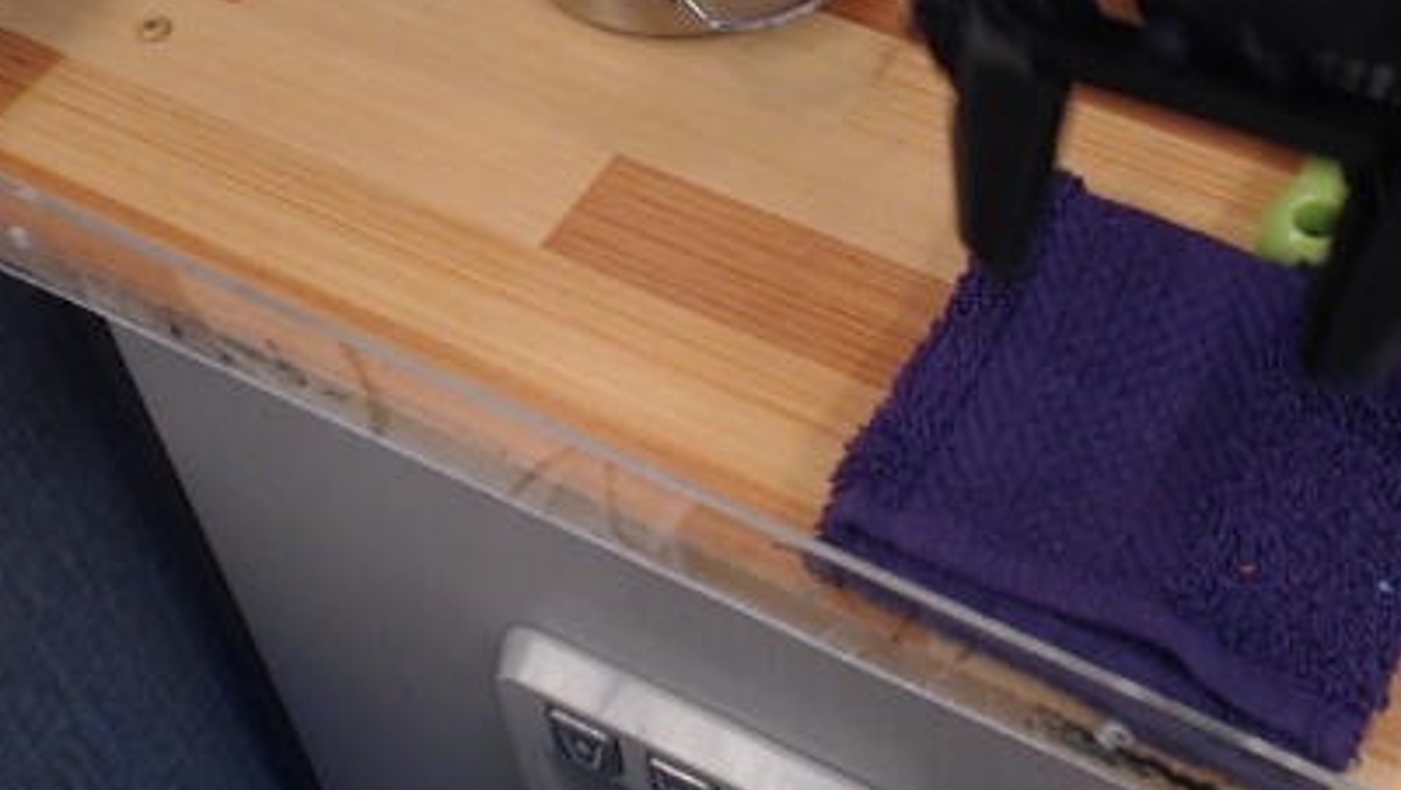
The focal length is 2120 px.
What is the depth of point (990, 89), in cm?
31.2
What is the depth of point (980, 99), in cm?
31.4
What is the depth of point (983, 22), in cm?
30.7
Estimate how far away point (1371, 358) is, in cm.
32.6
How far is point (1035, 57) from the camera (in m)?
0.31
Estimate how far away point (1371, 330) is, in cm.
32.1
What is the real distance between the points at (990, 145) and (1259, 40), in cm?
4.8
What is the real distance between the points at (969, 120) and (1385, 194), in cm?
6.2
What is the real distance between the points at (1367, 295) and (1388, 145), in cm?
2.4
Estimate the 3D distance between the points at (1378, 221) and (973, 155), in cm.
6.1
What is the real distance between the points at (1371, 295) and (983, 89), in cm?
6.6
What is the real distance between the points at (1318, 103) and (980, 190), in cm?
5.4
